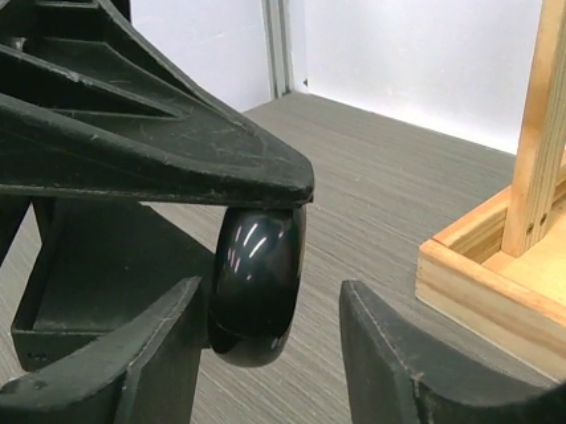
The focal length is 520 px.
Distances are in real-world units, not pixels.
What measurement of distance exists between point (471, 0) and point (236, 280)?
1.979ft

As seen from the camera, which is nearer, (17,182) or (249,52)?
(17,182)

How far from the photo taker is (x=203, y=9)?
74.9 centimetres

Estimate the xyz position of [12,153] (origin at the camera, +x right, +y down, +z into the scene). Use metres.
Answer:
(-0.053, -0.012, 0.102)

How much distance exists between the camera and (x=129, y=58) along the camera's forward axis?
0.14 m

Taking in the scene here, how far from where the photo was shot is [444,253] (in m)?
0.38

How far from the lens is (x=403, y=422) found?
7.3 centimetres

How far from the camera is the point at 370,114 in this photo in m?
0.74

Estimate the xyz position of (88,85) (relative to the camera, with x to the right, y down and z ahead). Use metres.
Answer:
(-0.044, -0.028, 0.117)

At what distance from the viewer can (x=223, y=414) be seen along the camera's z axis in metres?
0.34

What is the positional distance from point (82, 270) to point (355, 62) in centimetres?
67.7

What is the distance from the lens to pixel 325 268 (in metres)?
0.46

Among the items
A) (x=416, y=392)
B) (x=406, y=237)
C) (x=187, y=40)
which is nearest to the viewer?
(x=416, y=392)

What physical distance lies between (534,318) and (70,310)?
0.29 metres

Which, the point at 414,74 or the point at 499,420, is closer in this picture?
the point at 499,420

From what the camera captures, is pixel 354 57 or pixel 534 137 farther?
pixel 354 57

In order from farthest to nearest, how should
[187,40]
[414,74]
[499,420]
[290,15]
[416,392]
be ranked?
[290,15]
[187,40]
[414,74]
[416,392]
[499,420]

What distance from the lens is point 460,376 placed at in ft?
0.26

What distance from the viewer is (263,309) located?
0.366 ft

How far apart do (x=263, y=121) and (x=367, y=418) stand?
677 mm

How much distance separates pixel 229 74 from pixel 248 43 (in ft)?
0.19

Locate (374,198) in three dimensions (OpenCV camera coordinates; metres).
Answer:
(0.097, -0.015, 0.556)

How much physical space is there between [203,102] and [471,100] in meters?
0.59
